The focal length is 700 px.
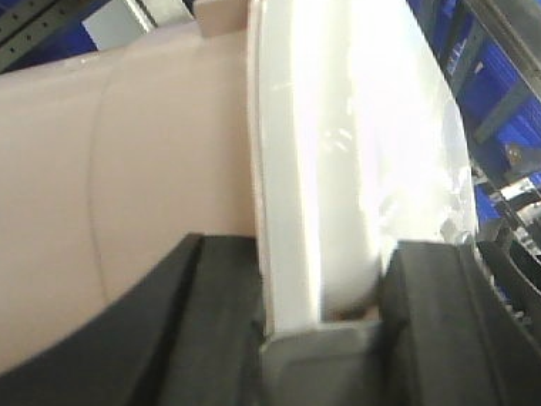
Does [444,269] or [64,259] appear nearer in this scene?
[444,269]

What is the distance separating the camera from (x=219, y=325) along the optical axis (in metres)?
0.089

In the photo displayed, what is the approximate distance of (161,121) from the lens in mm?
127

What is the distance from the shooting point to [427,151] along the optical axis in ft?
0.484

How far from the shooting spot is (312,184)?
0.333 feet

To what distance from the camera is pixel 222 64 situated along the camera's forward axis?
0.417 ft

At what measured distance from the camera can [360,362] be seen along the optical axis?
94 mm

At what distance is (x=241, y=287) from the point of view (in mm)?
96

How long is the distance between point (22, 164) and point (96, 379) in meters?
0.072

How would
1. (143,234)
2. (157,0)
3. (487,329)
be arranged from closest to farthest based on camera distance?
(487,329)
(143,234)
(157,0)

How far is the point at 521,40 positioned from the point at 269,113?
2.927 ft

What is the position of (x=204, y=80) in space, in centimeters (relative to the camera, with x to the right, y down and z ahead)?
(-1.2, -2.2, 12.7)

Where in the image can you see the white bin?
[17,201]

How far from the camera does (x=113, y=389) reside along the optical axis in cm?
7.2

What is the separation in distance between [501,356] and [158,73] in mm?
82

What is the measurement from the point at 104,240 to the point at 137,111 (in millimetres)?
24

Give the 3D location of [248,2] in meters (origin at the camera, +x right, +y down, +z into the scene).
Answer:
(-0.004, -0.036, 0.125)

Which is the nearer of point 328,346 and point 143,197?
point 328,346
